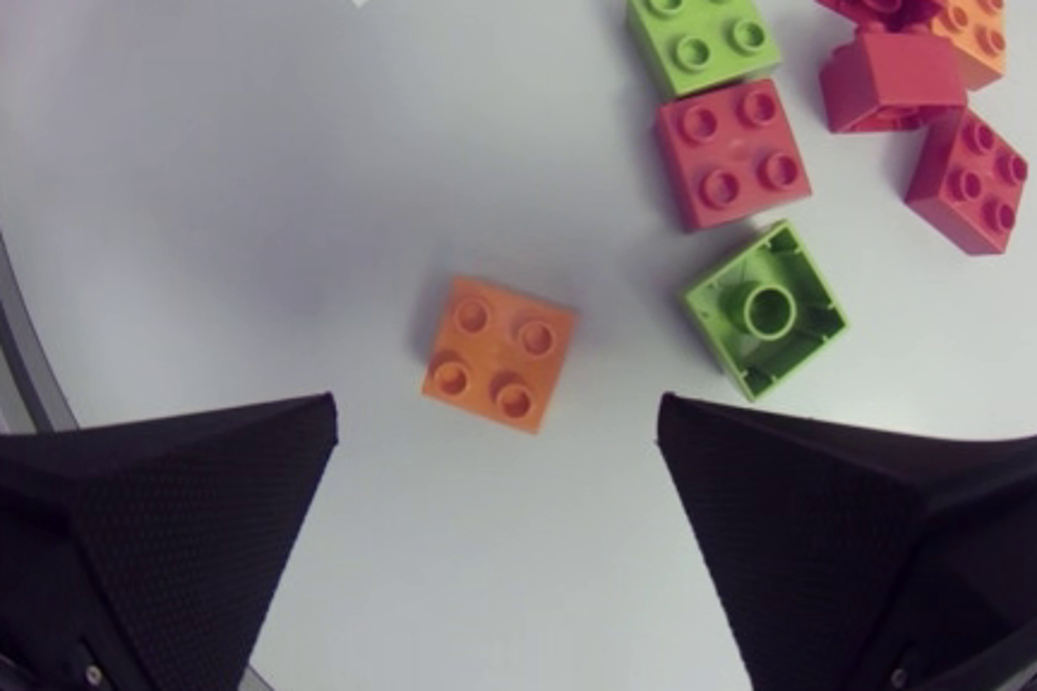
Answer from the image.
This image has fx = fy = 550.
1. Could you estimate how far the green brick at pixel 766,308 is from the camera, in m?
0.122 meters
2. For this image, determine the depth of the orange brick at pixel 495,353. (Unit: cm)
12.9 centimeters
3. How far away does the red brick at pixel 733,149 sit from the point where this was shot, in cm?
12.1 centimeters
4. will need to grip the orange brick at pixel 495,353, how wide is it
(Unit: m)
0.031 meters
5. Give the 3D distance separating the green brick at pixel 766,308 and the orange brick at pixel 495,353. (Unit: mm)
67 millimeters
